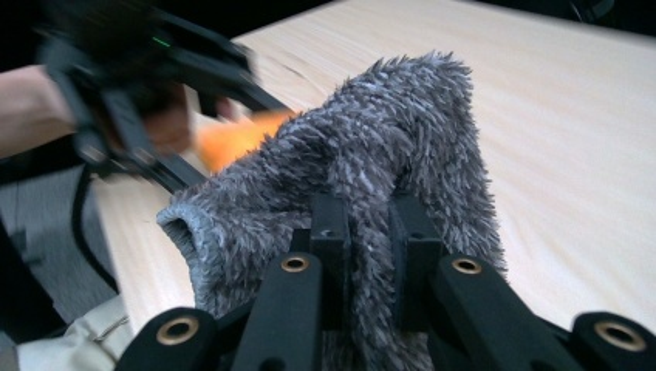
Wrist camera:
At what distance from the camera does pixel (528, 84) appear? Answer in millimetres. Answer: Pixel (528, 84) sits about 364 mm away.
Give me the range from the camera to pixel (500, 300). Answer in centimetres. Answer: It's 6 cm away.
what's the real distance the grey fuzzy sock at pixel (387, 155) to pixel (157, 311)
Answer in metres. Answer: About 0.21 m, straight-line.
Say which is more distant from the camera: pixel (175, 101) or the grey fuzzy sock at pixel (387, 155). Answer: The farther one is pixel (175, 101).
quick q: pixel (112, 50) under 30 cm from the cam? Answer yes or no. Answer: Yes
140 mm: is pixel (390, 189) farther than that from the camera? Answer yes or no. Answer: No
